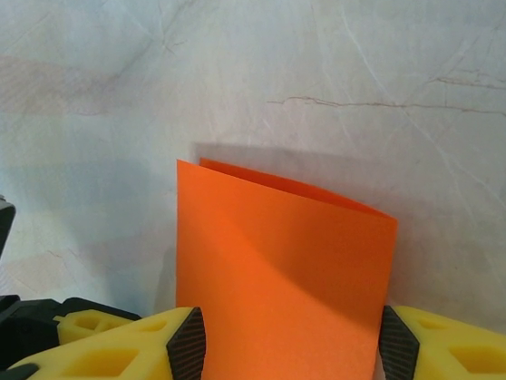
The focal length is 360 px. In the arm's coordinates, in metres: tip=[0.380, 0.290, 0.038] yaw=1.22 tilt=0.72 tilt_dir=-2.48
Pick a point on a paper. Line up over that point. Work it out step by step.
Paper: pixel (286, 271)
Where the gripper would land: (325, 303)
Gap right in the image ≈ -0.015 m
Gap up in the image ≈ 0.007 m
Image right, in the arm's axes = (cos(yaw), sin(yaw)) = (cos(1.22), sin(1.22)) = (0.344, 0.939)
Image up, in the arm's axes = (-sin(yaw), cos(yaw)) = (-0.939, 0.344)
Move = gap right × image right + gap up × image up = -0.015 × (0.344, 0.939) + 0.007 × (-0.939, 0.344) = (-0.012, -0.012) m
Target = tip + move = (0.380, 0.290) + (-0.012, -0.012) = (0.368, 0.278) m
Length of the move = √((-0.012)² + (-0.012)²) = 0.017 m
Lined up before moving (within 0.02 m)? 0.017 < 0.02, so yes
